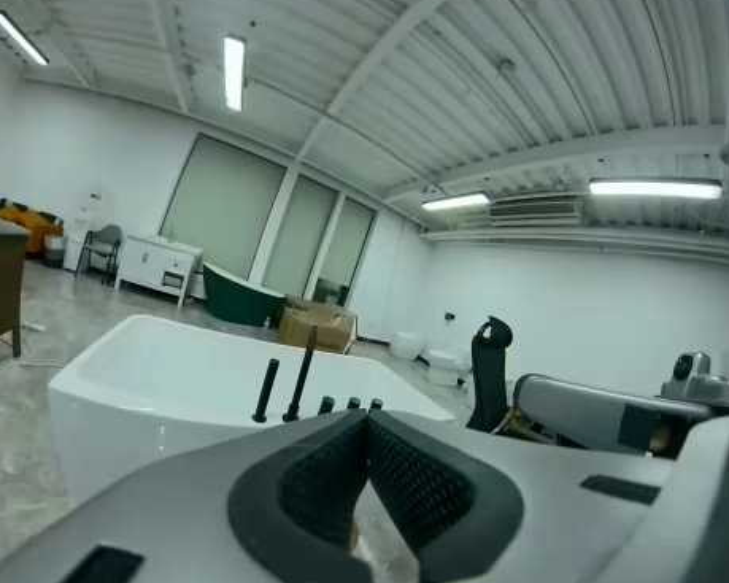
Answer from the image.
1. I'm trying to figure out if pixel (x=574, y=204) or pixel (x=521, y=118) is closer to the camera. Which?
Pixel (x=521, y=118).
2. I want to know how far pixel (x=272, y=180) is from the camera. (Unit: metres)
About 3.71 m.
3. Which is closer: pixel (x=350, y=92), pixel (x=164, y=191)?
Pixel (x=350, y=92).
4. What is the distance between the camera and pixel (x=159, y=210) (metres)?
About 2.93 m.
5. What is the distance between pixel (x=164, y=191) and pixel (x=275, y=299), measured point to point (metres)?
About 2.46 m.
